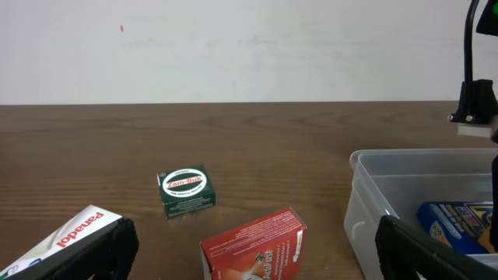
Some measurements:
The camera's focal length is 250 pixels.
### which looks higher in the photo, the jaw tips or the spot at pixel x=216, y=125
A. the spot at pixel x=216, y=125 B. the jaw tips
A

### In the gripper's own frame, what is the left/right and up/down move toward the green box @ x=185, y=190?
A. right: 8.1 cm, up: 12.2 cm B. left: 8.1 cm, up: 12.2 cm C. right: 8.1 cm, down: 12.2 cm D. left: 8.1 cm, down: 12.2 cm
D

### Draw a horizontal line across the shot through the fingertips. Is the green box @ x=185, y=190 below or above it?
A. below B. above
B

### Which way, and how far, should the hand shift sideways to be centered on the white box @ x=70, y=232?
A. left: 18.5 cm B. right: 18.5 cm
A

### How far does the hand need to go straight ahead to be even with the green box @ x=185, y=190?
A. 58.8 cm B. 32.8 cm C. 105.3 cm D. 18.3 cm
D

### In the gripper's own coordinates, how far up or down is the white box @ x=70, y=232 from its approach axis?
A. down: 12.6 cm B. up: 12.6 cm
A

